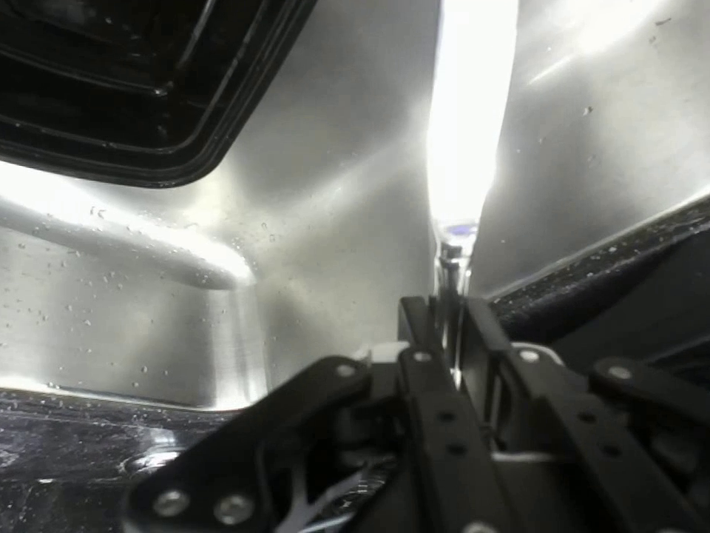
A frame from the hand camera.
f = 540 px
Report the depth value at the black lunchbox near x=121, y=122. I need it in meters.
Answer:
0.286 meters
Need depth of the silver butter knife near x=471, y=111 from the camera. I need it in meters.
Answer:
0.134 meters
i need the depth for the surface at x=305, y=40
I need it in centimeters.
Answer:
28.2 centimeters
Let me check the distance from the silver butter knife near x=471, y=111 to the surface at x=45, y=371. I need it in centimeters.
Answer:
27.0 centimeters
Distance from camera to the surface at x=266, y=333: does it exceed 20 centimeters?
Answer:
Yes
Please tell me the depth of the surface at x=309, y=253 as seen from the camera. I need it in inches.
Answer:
15.4 inches
